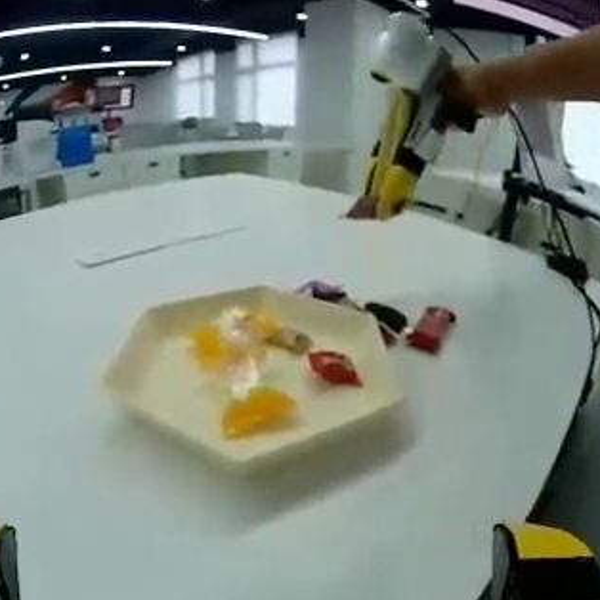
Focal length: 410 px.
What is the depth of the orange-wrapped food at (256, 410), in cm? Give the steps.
Real size: about 4.9 cm
Edge pixels: (222, 419), (293, 401)
Size in pixels = sqrt((293 - 222)^2 + (419 - 401)^2) = 73 px
Depth = focal length * real size / size in pixels = 410 * 4.9 / 73 = 27.5 cm
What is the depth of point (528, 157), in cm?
64.6
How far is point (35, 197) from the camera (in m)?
2.653
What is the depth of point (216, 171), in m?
3.286
